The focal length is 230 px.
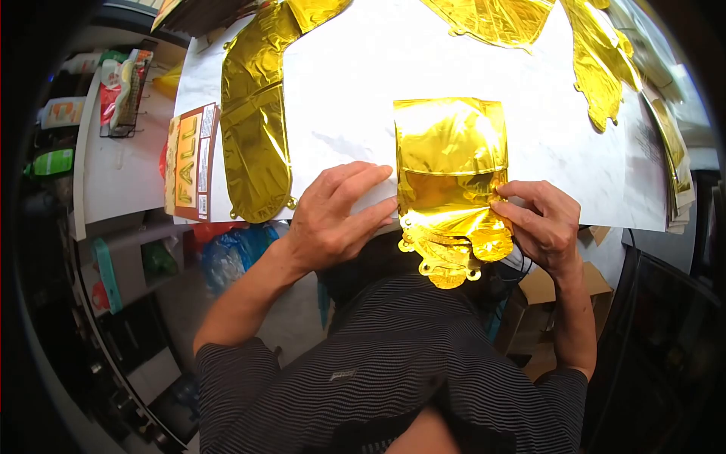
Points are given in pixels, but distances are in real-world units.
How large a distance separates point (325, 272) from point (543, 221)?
1.469 ft

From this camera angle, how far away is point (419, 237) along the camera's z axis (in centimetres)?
25.8

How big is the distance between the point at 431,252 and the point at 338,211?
10.8 centimetres

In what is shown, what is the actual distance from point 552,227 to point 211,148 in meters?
0.48

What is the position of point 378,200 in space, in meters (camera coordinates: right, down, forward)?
(0.008, -0.048, 0.270)

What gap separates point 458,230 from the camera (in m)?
0.24

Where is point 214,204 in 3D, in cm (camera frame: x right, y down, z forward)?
(-25.7, -6.0, 31.6)

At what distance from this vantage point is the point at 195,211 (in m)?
0.32

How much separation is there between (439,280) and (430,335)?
85 millimetres

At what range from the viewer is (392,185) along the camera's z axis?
268 millimetres

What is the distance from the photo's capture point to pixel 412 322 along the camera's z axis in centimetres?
31.3

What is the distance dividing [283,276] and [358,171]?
160mm

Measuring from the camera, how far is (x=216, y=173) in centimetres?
30.3

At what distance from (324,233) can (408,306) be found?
19.5cm

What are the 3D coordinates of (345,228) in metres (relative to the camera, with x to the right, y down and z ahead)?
(-0.025, -0.013, 0.226)

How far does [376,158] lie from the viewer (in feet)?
0.85

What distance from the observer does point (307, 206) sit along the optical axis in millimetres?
233

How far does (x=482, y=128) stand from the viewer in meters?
0.22
